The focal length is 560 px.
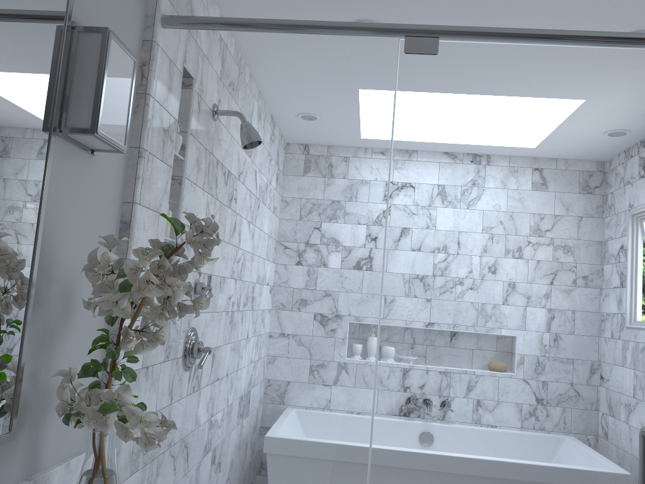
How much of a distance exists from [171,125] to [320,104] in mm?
1842

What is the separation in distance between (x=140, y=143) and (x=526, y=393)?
15.3 ft

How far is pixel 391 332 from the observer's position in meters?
5.80

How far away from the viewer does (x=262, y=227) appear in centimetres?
611

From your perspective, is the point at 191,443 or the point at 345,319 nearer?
the point at 191,443

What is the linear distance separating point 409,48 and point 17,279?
3.87 feet

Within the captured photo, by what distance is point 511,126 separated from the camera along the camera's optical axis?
6.47 m

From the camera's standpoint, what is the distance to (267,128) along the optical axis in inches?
257

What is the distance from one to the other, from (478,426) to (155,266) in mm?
4637

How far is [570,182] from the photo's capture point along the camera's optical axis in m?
6.26

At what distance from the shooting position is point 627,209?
5.76 m

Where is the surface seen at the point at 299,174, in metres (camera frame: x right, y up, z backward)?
(-0.28, 0.83, -6.85)

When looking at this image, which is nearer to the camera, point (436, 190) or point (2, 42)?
point (2, 42)

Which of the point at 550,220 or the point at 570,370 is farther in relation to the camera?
the point at 550,220

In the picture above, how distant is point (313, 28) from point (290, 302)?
184 inches

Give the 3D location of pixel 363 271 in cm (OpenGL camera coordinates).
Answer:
(45, -33, -612)

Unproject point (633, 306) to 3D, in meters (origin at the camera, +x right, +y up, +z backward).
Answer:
(2.92, -0.60, -5.23)

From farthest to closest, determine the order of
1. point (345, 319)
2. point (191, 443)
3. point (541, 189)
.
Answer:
point (541, 189) → point (345, 319) → point (191, 443)

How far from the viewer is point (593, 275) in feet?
18.8

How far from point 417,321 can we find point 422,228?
3.64ft

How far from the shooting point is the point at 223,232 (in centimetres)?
542

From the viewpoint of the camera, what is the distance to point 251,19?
65.1 inches

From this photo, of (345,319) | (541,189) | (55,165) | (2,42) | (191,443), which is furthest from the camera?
(541,189)
